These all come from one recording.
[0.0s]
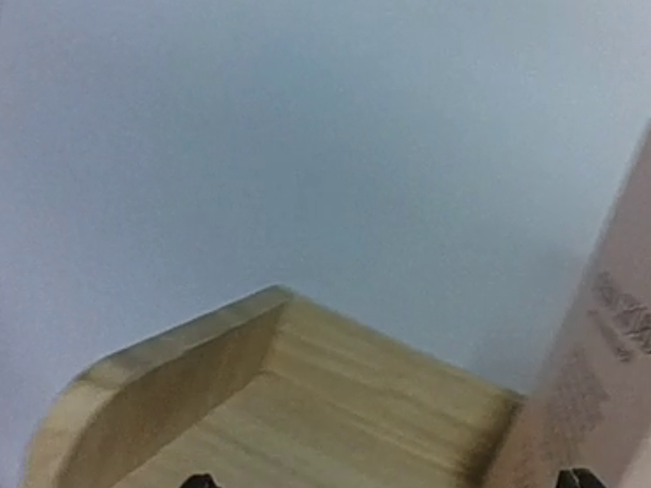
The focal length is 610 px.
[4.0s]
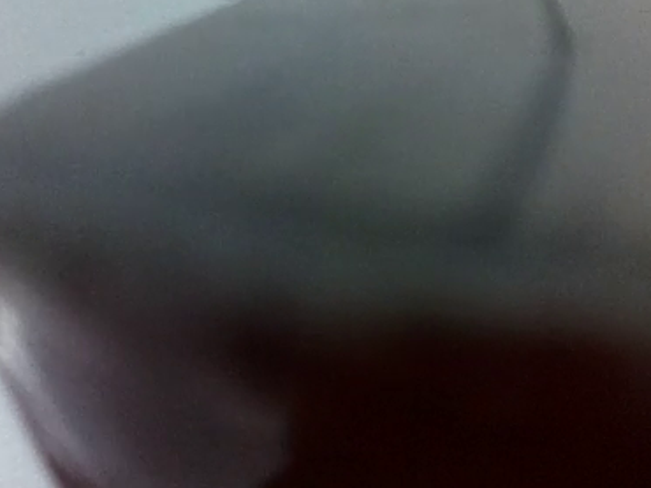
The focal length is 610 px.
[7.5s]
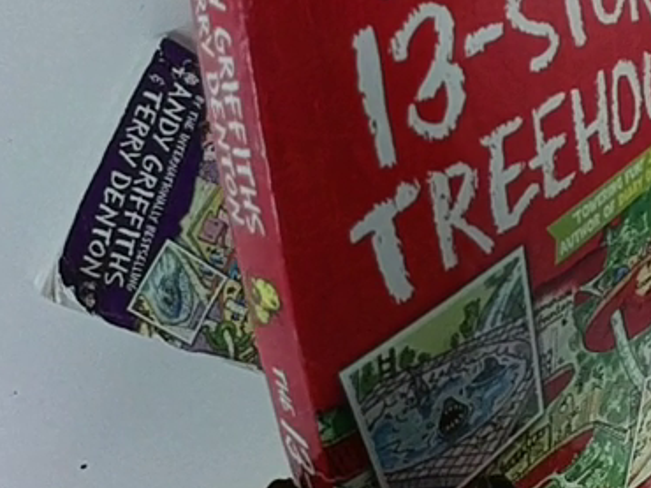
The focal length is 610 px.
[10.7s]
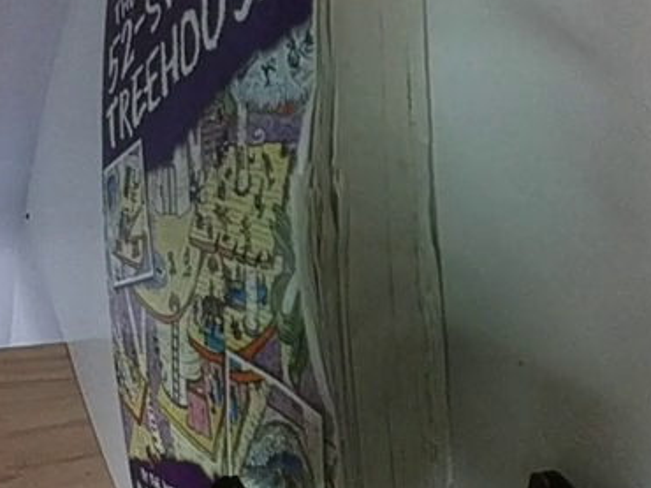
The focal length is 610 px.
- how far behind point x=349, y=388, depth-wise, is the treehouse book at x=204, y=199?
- 30 mm
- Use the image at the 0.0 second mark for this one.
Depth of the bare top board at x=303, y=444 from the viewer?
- 291 mm
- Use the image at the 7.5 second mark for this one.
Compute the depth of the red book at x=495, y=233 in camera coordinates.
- 89 mm
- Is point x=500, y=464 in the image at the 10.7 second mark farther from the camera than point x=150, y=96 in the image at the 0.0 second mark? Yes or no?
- no
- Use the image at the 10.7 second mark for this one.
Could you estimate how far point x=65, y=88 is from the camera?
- 328 mm
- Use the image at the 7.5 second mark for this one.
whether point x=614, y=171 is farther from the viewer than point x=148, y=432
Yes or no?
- no
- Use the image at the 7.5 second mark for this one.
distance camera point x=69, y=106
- 262 mm
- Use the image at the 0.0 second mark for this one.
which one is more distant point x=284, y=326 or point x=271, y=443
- point x=284, y=326
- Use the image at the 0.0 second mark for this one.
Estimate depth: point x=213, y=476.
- 241 mm
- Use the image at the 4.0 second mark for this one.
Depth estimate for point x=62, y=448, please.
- 295 mm
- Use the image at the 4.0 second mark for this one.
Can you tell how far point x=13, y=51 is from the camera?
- 301 mm
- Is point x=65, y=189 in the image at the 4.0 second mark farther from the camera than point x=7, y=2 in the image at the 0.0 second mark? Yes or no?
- no
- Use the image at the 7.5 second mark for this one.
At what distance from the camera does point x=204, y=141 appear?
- 281 mm
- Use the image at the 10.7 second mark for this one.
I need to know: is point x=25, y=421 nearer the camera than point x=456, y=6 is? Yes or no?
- no
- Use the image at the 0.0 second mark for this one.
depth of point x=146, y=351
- 213 mm
